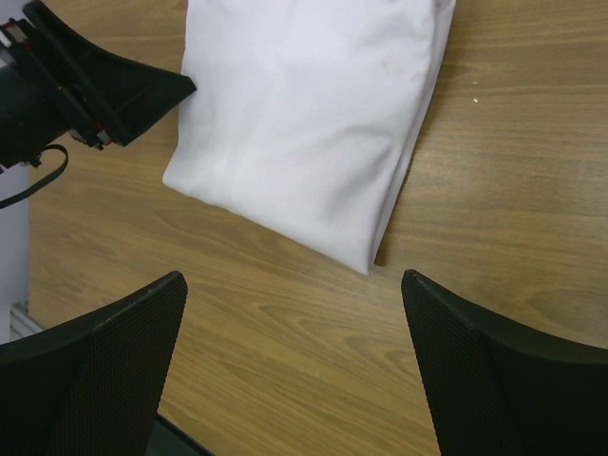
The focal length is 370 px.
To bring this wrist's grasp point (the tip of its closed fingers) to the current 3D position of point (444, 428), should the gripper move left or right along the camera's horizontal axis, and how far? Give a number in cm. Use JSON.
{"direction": "right", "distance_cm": 4.5}

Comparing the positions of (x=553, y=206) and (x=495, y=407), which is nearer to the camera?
(x=495, y=407)

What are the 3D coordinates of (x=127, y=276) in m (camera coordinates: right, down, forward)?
(-0.227, 0.059, 0.471)

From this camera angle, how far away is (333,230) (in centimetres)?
27.0

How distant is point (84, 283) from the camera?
1.753ft

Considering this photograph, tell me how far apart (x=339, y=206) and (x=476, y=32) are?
14.2 centimetres

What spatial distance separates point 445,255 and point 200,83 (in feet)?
0.807

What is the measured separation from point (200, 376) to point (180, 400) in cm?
5.2

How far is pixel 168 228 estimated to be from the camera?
0.418 m

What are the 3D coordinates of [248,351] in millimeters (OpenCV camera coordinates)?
(-57, 118, 363)

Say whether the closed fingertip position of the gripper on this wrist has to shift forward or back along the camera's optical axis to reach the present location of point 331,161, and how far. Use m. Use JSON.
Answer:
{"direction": "forward", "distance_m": 0.115}

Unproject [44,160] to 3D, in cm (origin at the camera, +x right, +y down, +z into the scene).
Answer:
(-41.5, -11.1, 58.3)

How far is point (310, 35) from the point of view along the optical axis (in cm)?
27.1

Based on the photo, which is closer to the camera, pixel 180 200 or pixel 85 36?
pixel 180 200

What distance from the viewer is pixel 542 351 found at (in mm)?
69

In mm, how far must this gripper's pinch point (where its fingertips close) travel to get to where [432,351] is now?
60

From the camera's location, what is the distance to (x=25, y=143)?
0.873ft

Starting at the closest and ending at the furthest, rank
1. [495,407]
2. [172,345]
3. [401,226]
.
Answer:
1. [495,407]
2. [172,345]
3. [401,226]

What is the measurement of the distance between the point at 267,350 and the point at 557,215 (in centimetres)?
25.7

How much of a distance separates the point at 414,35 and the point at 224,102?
15.9 cm

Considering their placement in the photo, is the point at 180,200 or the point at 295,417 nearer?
the point at 295,417

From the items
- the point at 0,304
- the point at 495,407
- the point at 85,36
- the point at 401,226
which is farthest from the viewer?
the point at 0,304

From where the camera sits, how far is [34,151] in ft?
0.907

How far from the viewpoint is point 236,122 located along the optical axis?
303mm

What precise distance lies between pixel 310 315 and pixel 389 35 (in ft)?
0.722

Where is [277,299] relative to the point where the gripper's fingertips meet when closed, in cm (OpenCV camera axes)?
(-2.0, 4.3, 18.9)

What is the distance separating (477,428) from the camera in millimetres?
84
